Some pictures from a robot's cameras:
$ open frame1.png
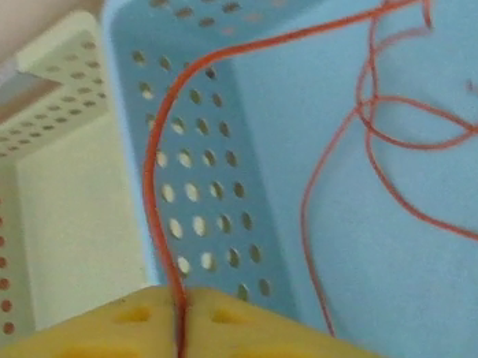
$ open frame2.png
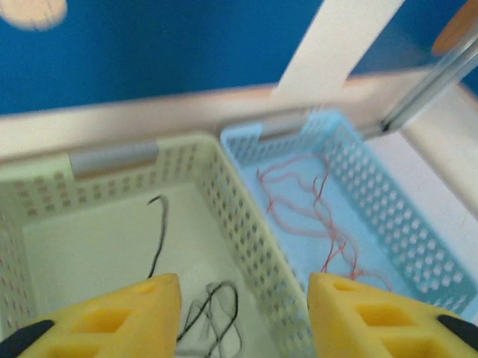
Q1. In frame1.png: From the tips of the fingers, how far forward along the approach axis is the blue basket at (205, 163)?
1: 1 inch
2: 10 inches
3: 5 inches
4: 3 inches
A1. 3

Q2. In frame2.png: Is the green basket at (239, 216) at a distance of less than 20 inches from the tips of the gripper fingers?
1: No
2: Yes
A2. 2

